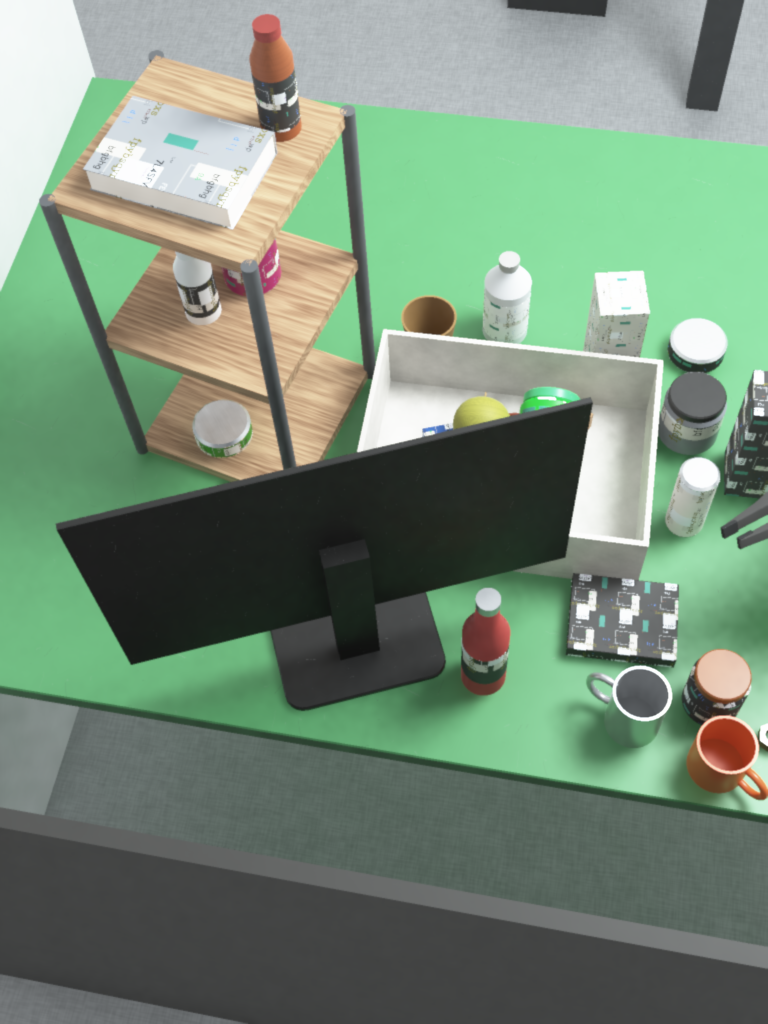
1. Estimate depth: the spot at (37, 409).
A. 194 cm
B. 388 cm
A
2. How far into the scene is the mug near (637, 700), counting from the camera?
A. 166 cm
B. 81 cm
A
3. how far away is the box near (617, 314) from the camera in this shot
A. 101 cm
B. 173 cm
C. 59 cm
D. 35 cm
B
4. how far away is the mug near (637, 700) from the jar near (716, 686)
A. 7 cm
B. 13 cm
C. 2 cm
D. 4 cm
B
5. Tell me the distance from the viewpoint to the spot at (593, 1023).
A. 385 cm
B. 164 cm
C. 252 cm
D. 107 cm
B
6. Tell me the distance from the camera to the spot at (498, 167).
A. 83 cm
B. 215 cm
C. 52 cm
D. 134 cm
B
